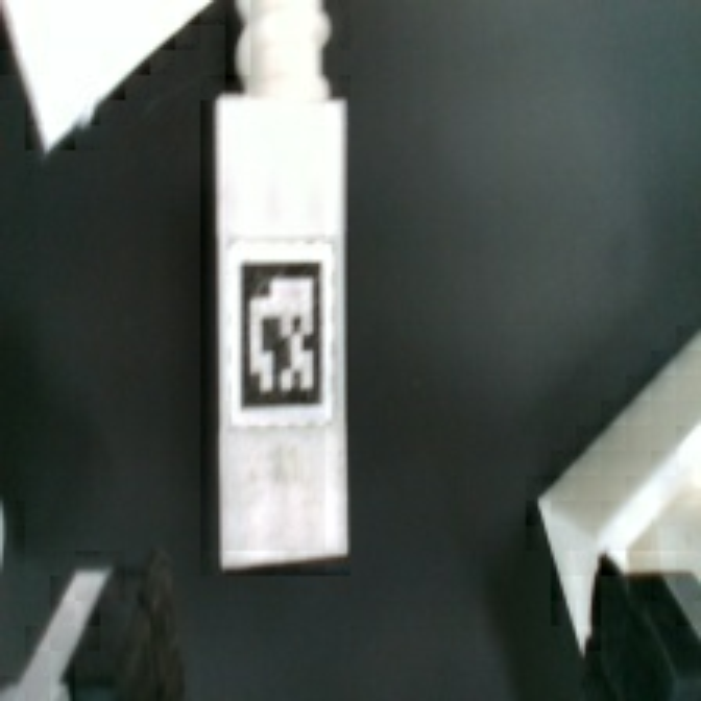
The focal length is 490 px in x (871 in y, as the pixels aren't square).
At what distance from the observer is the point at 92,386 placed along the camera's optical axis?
143 millimetres

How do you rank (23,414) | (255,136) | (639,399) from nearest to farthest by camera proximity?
(255,136)
(23,414)
(639,399)

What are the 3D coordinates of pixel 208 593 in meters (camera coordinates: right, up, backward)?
(-0.043, -0.041, -0.146)

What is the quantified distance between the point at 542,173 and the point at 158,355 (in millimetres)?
122

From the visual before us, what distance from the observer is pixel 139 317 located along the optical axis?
14.4cm

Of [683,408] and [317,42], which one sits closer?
[317,42]

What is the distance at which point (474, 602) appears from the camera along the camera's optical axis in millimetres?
156

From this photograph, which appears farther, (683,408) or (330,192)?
(683,408)

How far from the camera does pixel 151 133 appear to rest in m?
0.144

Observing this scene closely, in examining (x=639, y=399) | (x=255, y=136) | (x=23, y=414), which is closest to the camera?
(x=255, y=136)

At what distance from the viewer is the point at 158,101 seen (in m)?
0.144

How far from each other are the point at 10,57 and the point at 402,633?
0.485ft

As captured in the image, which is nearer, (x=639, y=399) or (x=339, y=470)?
(x=339, y=470)

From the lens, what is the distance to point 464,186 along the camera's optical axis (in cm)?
15.5

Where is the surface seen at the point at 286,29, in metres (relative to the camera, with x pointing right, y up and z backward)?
(-0.017, 0.044, -0.123)

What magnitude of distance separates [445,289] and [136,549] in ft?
0.335

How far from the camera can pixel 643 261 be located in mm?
162

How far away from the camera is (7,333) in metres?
0.140

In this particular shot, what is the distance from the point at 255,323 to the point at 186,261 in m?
0.039

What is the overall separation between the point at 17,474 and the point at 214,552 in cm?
5.6

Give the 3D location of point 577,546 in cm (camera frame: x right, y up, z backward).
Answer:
(6.5, -3.3, -14.6)

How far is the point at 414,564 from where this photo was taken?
15.4 cm

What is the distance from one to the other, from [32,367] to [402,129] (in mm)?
114
